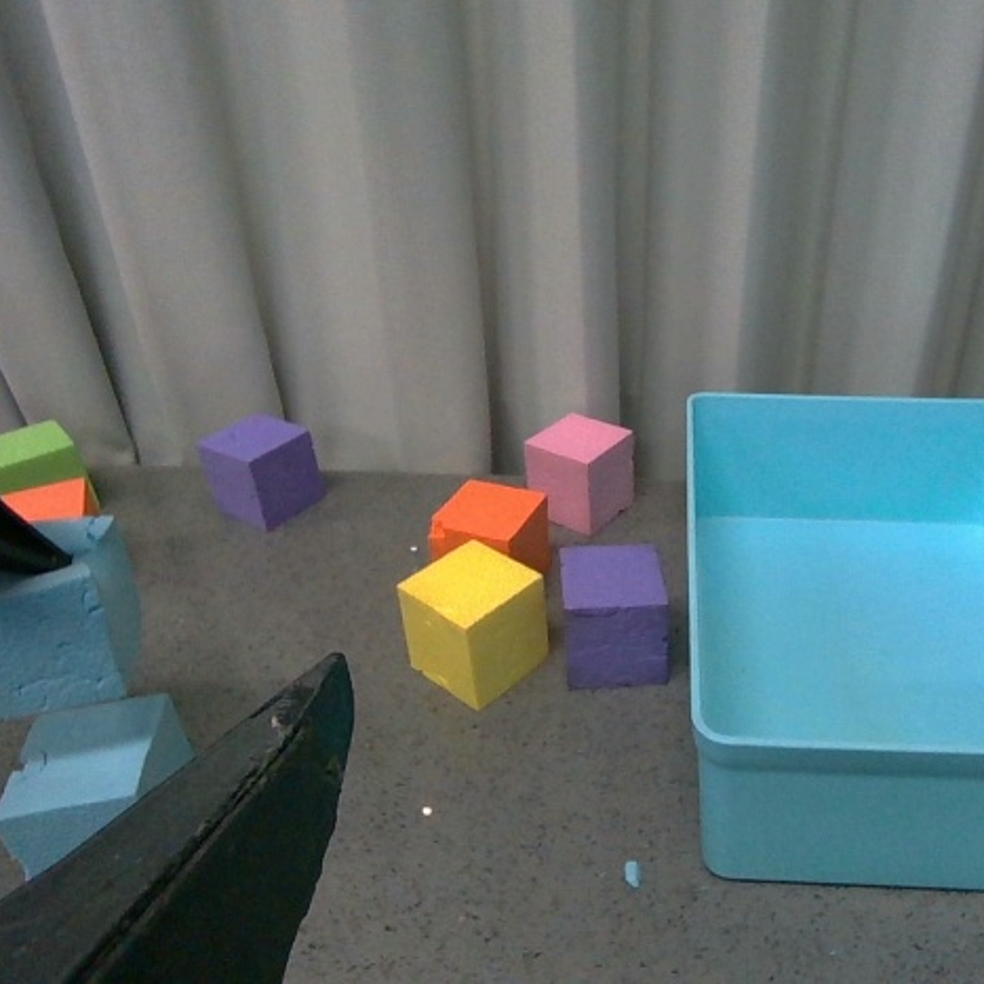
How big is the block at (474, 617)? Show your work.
True size ≈ 8.3 cm
Opposite edges: (435, 563), (518, 679)
Size in pixels = √((518 − 435)² + (679 − 563)²) = 143 px
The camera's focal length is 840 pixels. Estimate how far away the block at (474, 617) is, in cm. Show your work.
Depth = focal length × true size / size in pixels = 840 × 8.3 / 143 = 48.8 cm
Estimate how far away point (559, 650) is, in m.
0.518
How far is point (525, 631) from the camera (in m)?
0.484
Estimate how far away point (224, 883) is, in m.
0.072
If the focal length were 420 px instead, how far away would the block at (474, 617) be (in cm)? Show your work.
Depth = focal length × true size / size in pixels = 420 × 8.3 / 143 = 24.4 cm
